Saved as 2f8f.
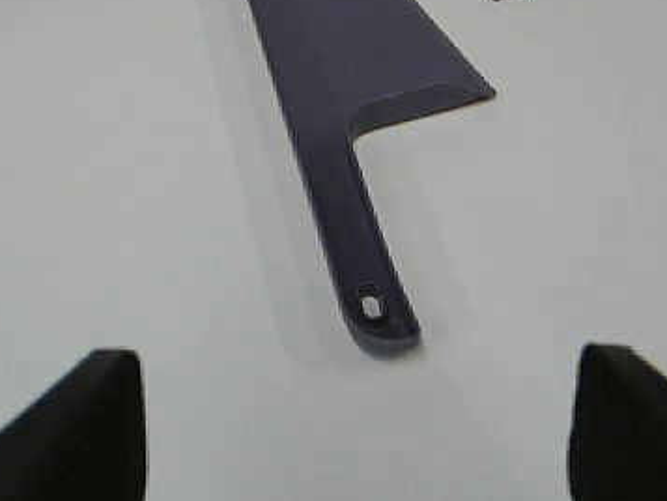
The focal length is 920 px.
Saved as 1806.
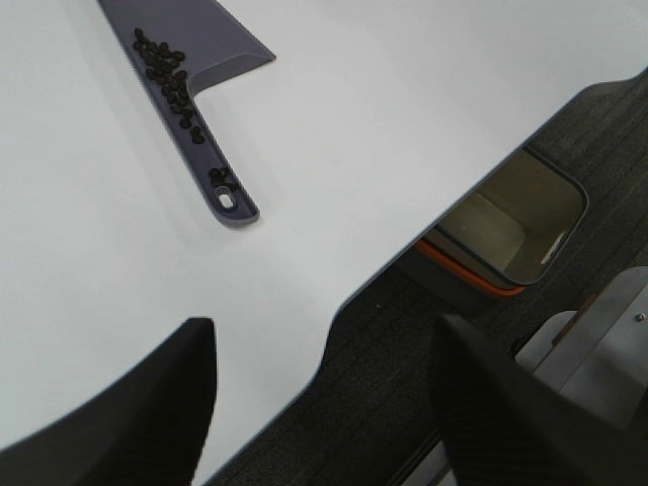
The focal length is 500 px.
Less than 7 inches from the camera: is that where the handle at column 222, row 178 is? no
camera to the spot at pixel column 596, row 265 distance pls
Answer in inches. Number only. 46.7
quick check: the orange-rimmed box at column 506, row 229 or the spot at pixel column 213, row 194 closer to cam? spot at pixel column 213, row 194
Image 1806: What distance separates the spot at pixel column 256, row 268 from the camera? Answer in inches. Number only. 14.3
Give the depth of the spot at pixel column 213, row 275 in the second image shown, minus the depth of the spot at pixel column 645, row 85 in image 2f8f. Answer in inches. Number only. -5.6
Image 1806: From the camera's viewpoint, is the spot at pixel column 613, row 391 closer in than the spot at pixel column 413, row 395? yes
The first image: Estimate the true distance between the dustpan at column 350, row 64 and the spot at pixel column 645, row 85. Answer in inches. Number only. 6.5
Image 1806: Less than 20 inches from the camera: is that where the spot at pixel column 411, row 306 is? no
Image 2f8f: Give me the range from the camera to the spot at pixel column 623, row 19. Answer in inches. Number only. 21.1
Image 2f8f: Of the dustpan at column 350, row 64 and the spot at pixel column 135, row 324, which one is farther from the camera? dustpan at column 350, row 64
